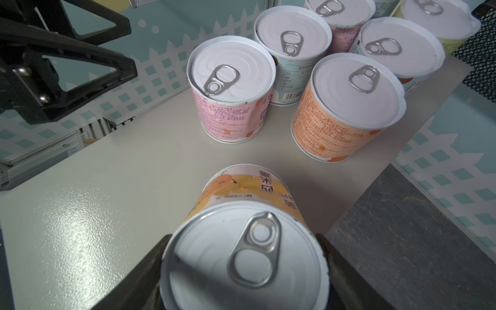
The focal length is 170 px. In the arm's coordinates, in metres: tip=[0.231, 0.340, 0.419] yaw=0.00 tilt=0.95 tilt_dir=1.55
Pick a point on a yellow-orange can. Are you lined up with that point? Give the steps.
Yellow-orange can: pixel (352, 103)
Spot straight below the gripper: (241, 247)
Error right in the picture ≈ 0.086 m
Error up in the picture ≈ 0.091 m
Picture right, in the arm's axes = (cos(yaw), sin(yaw)) = (cos(0.00), sin(0.00)) = (1.000, 0.000)
Picture up, in the arm's axes = (-sin(yaw), cos(yaw)) = (0.000, 1.000)
Move = error right * picture right + error up * picture up = 0.086 * (1.000, 0.000) + 0.091 * (0.000, 1.000) = (0.086, 0.091) m
Target = tip + move = (0.231, 0.340) + (0.086, 0.091) = (0.317, 0.431) m
Distance to move = sqrt(0.086^2 + 0.091^2) = 0.125 m
Lined up (within 0.02 m)? 0.125 >= 0.02, so no
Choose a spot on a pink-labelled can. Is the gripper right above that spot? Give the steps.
Pink-labelled can: pixel (231, 66)
Spot straight below the gripper: (241, 247)
Error right in the picture ≈ -0.009 m
Error up in the picture ≈ 0.128 m
Picture right, in the arm's axes = (cos(yaw), sin(yaw)) = (cos(0.00), sin(0.00)) = (1.000, 0.000)
Picture up, in the arm's axes = (-sin(yaw), cos(yaw)) = (0.000, 1.000)
Move = error right * picture right + error up * picture up = -0.009 * (1.000, 0.000) + 0.128 * (0.000, 1.000) = (-0.009, 0.128) m
Target = tip + move = (0.231, 0.340) + (-0.009, 0.128) = (0.222, 0.468) m
Distance to move = sqrt((-0.009)^2 + 0.128^2) = 0.128 m
Lined up (within 0.02 m)? 0.128 >= 0.02, so no
